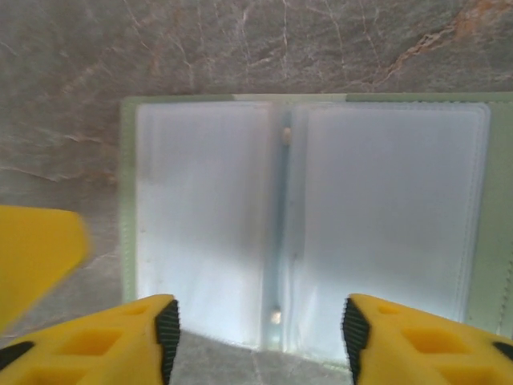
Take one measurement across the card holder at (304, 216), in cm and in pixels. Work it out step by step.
Real size ≈ 10.2 cm
Edge pixels: (316, 96), (317, 361)
Size in the image = √((317 − 316)² + (361 − 96)²) = 265 px
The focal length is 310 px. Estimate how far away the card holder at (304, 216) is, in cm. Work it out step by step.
Depth = focal length × real size / size in the image = 310 × 10.2 / 265 = 11.9 cm
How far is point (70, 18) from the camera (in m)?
0.153
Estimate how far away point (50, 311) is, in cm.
18.2
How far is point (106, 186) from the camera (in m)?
0.157
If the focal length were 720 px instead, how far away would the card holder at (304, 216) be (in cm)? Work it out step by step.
Depth = focal length × real size / size in the image = 720 × 10.2 / 265 = 27.7 cm
